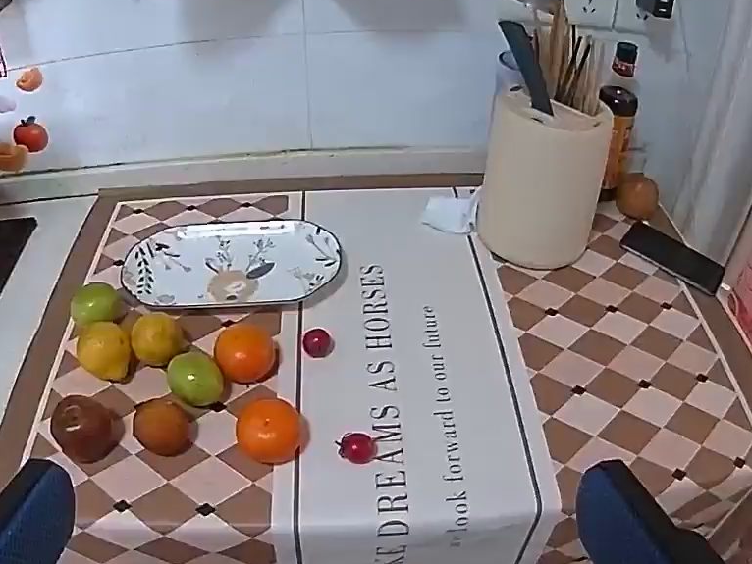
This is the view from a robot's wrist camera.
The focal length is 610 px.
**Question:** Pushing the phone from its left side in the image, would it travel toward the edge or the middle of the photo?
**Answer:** The edge

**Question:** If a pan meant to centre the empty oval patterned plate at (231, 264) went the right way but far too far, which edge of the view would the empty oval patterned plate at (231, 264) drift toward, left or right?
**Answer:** Right

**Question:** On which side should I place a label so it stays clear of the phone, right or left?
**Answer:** Left

